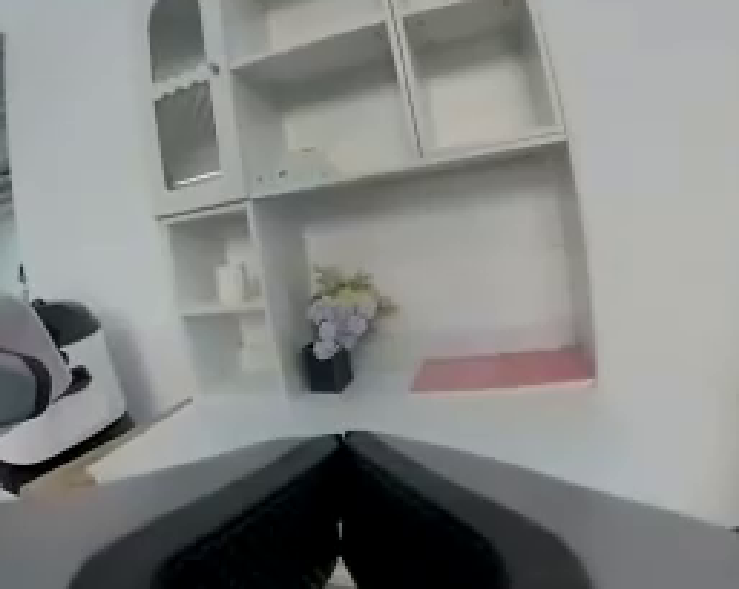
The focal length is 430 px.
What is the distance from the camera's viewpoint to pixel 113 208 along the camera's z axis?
4.435 feet

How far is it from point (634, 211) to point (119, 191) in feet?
5.135

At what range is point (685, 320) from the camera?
0.981m

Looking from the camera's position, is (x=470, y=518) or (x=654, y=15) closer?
(x=470, y=518)

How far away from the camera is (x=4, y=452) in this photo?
1.090 metres

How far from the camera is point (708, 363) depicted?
985mm

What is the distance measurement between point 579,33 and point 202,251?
44.85 inches

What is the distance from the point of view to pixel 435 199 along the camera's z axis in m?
1.088

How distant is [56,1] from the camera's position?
1.261 meters

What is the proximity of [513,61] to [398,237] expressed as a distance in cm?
53.7

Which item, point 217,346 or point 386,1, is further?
point 217,346

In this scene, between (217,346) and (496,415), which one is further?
(217,346)

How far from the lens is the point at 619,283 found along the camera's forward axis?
1007mm

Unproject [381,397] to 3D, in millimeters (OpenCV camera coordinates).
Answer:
(28, 249, 1043)

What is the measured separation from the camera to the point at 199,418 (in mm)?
1048

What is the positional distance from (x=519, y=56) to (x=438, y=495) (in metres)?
1.115

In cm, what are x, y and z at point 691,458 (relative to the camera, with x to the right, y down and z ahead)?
(88.5, 47.6, 103.9)

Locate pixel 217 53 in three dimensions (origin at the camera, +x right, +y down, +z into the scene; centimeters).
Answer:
(-35.7, -55.8, 87.9)

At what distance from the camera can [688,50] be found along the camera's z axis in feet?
2.737

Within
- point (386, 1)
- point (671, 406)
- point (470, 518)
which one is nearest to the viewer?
point (470, 518)

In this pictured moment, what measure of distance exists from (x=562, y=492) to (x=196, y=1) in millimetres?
1176

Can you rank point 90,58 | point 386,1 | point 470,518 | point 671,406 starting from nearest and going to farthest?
point 470,518 < point 386,1 < point 671,406 < point 90,58

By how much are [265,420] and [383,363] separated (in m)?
0.368
